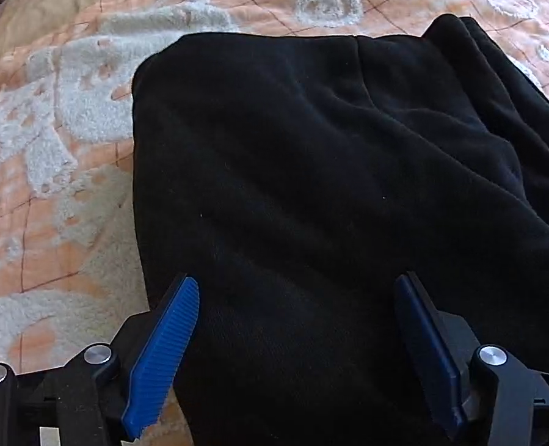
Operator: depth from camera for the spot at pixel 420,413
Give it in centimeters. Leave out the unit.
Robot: 9.3
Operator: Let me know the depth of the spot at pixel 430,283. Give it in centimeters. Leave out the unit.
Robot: 11.0
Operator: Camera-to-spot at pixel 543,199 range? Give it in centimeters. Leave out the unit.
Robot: 12.6
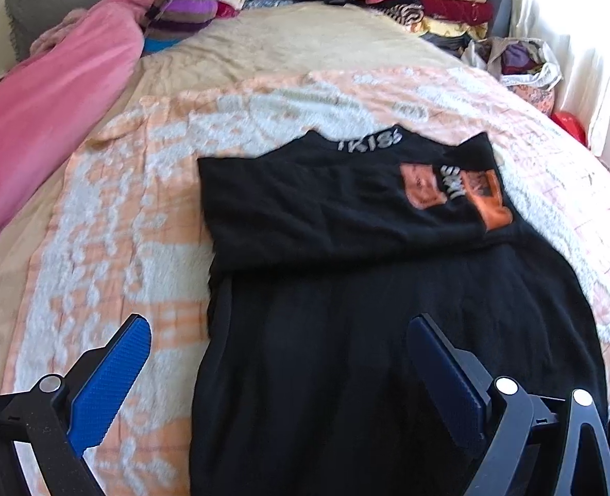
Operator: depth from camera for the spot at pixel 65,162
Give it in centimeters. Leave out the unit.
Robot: 44.1
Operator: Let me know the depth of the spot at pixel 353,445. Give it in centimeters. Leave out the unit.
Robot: 18.1
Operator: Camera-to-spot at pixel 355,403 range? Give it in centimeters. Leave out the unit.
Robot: 19.8
